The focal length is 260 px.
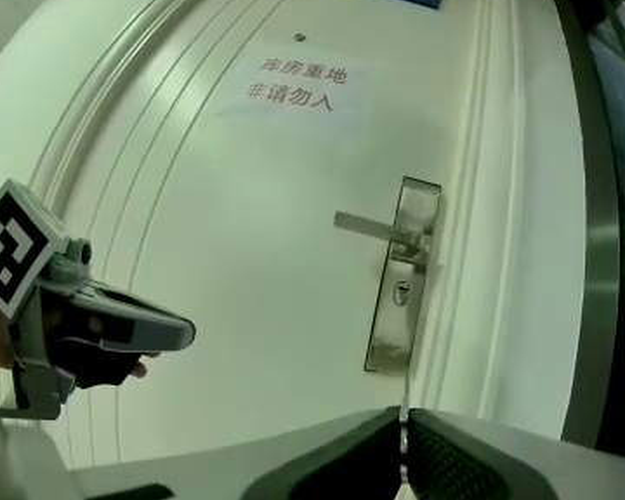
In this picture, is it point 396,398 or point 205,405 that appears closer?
point 396,398

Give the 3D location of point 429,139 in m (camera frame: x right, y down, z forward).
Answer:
(0.208, -0.218, 0.453)

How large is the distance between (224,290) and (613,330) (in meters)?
0.648

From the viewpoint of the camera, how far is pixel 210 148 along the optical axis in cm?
50.4

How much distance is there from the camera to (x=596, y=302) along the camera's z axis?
27.2 cm

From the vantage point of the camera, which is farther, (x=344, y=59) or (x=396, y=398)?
(x=344, y=59)

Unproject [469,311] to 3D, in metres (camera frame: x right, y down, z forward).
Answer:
(0.227, 0.089, 0.330)

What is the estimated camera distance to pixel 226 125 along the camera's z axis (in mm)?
513

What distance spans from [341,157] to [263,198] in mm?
152

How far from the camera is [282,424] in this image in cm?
37.5

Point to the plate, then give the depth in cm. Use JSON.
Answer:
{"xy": [400, 297], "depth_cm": 38.3}

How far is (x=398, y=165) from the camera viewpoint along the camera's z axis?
1.471 ft

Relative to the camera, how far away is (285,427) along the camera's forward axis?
0.372 m

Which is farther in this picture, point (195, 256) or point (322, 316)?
point (195, 256)

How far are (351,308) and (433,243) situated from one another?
0.558 feet

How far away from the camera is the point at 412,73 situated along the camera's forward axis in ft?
1.635

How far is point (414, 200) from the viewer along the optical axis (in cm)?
42.2

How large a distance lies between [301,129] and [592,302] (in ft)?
2.058
